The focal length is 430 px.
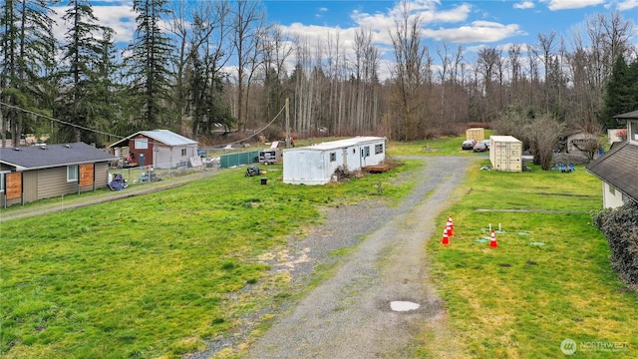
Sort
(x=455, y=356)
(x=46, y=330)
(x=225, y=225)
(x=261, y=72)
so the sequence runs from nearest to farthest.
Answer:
(x=455, y=356), (x=46, y=330), (x=225, y=225), (x=261, y=72)

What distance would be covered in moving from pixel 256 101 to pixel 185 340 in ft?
232

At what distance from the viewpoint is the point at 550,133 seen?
30969mm

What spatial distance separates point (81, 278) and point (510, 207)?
16.8m

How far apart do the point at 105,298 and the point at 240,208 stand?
9.93 metres

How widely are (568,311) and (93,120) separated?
39022 mm

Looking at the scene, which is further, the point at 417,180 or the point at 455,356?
the point at 417,180

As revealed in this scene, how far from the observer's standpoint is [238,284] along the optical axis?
35.4 feet

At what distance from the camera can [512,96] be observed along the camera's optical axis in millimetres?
72000

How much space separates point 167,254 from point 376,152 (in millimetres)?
22009

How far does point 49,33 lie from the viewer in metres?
34.5

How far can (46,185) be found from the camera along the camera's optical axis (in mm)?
24016

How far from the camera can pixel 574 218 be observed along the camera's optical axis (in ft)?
55.3

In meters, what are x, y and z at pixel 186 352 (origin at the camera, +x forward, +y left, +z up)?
(7.52, 2.30, -3.01)

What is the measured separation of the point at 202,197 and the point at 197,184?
17.0 feet

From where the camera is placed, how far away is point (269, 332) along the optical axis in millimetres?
8188

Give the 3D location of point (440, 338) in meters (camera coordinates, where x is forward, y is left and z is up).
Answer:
(7.69, -2.15, -2.83)

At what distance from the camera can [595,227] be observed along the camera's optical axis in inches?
604

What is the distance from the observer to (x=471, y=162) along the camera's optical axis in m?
35.8

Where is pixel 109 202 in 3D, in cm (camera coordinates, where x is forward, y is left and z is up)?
(2242, 1089, -122)

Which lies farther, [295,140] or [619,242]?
[295,140]

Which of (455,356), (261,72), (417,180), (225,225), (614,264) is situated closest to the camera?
(455,356)

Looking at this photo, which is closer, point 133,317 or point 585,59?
point 133,317
